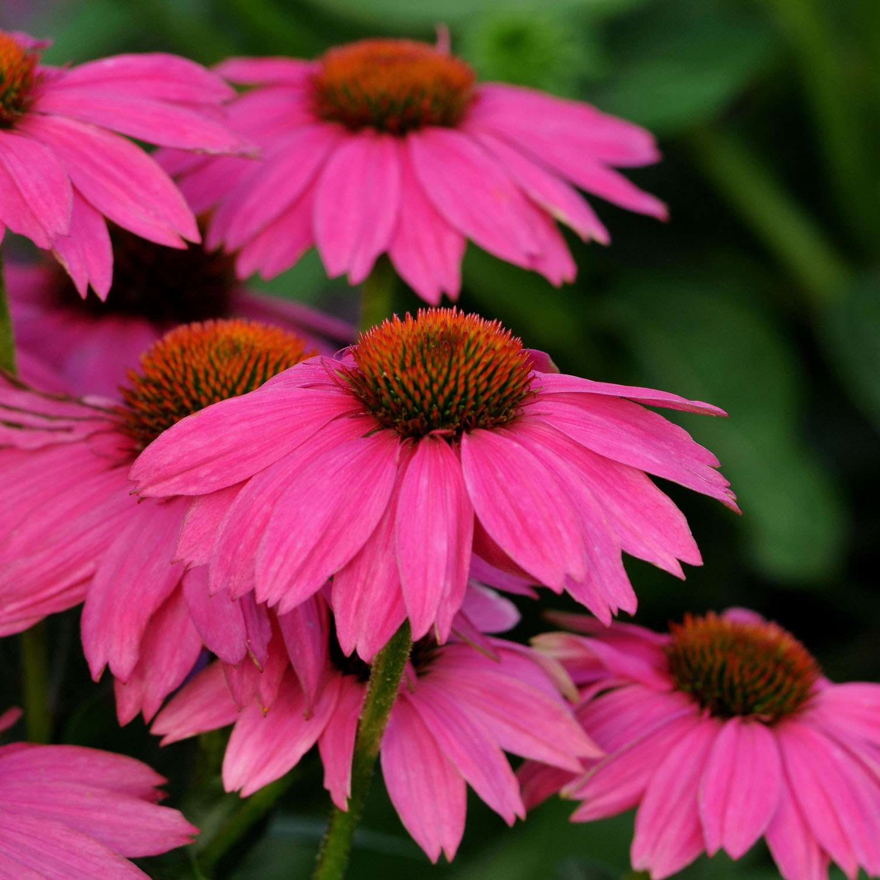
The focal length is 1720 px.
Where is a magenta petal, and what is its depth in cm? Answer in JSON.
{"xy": [434, 537], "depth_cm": 24.8}
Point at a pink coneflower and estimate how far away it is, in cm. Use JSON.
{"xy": [430, 476], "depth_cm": 25.8}
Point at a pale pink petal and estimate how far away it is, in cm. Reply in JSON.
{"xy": [232, 441], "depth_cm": 26.0}
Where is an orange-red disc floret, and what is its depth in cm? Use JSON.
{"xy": [203, 371], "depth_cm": 30.4}
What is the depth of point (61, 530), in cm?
29.5
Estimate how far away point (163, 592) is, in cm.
28.1
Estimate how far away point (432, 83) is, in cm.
39.8
